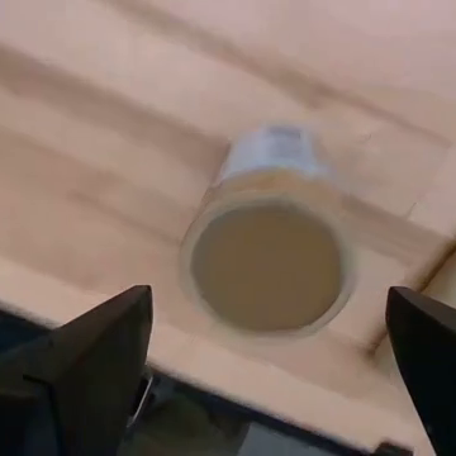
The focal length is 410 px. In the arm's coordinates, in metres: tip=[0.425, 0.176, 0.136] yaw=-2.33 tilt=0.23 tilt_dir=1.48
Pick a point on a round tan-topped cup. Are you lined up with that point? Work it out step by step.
Round tan-topped cup: pixel (266, 257)
Spot straight below the gripper: (278, 248)
Error right in the picture ≈ -0.003 m
Error up in the picture ≈ -0.004 m
Picture right, in the arm's axes = (cos(yaw), sin(yaw)) = (cos(-2.33), sin(-2.33)) = (-0.688, -0.725)
Picture up, in the arm's axes = (-sin(yaw), cos(yaw)) = (0.725, -0.688)
Move = error right · picture right + error up · picture up = -0.003 · (-0.688, -0.725) + (-0.004) · (0.725, -0.688) = (-0.001, 0.005) m
New position = tip + move = (0.425, 0.176) + (-0.001, 0.005) = (0.424, 0.181) m
Length of the move = √((-0.001)² + 0.005²) = 0.005 m
Lined up (within 0.02 m)? 0.005 < 0.02, so yes
